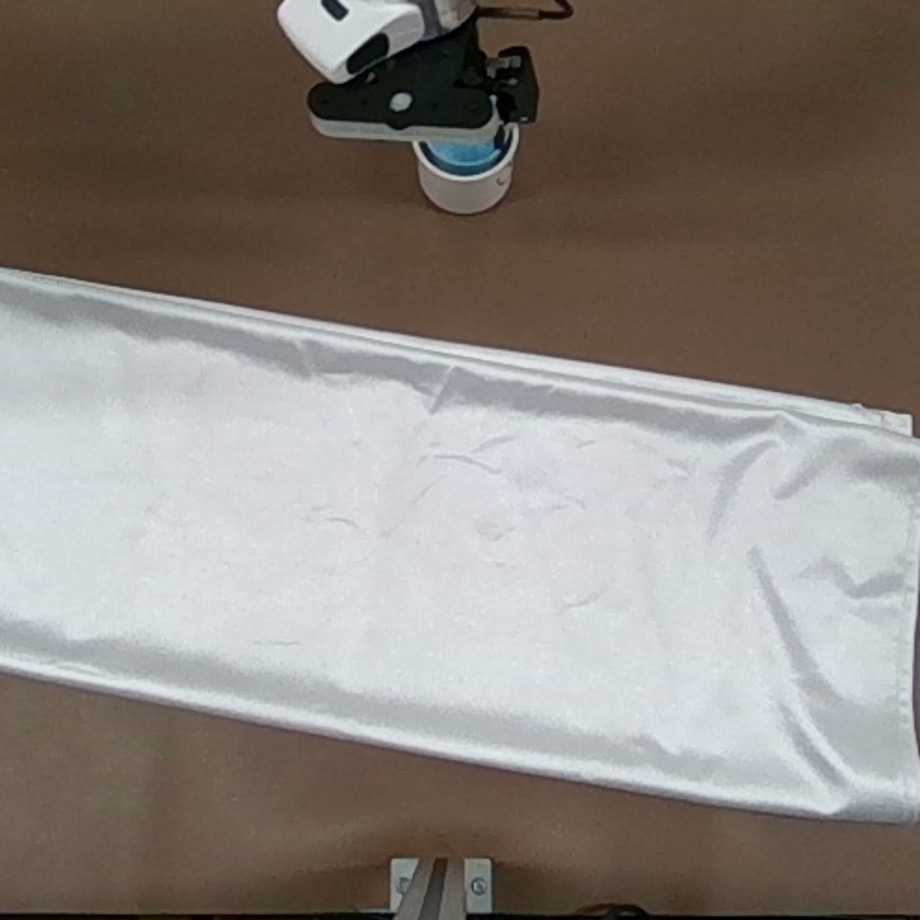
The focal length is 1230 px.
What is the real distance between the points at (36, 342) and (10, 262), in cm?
7.9
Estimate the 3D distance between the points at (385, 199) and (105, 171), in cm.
27.3
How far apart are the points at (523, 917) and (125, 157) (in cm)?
75.2
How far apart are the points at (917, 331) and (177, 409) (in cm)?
66.5
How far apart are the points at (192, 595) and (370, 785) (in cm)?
21.3
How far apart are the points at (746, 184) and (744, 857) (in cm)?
58.1
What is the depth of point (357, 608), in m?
1.023
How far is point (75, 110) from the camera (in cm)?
119.8
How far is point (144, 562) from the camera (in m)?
1.044
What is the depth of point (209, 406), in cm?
108.8
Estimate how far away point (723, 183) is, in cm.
115.5
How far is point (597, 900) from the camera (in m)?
0.947
